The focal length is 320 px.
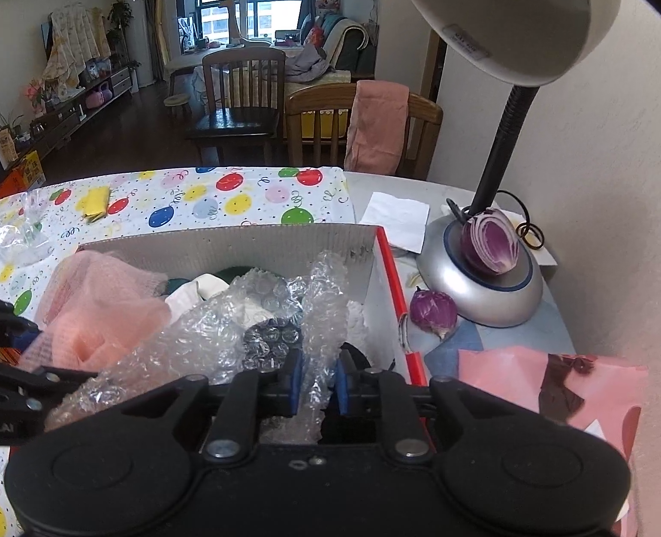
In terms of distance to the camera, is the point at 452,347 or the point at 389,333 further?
the point at 452,347

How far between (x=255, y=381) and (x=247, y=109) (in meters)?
1.715

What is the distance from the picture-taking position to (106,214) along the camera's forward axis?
41.6 centimetres

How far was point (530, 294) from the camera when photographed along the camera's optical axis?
0.322m

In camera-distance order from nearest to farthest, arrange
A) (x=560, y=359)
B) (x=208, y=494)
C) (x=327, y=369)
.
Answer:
1. (x=208, y=494)
2. (x=327, y=369)
3. (x=560, y=359)

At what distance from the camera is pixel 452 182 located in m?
0.776

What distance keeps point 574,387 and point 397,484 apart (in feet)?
1.013

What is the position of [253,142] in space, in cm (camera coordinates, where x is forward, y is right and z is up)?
(132.9, -34.1, 56.9)

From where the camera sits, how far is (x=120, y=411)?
2.54 inches

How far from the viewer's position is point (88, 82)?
92.87 inches

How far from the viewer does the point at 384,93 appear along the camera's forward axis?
2.536ft

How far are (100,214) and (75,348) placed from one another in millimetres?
384

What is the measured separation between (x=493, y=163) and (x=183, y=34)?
192.55 inches

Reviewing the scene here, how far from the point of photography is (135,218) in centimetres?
41.0

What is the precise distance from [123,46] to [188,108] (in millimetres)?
1934

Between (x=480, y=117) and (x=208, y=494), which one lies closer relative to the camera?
(x=208, y=494)

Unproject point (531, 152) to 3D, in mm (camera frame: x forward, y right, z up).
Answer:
(447, 347, 202)

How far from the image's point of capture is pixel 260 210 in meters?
0.426

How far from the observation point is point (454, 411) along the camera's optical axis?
7.4cm

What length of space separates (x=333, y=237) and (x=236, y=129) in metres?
1.310

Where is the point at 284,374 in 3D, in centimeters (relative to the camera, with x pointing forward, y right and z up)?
(10.9, -1.6, -3.7)

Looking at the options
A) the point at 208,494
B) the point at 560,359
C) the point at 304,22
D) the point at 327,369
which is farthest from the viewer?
the point at 304,22

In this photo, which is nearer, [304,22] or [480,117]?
[480,117]
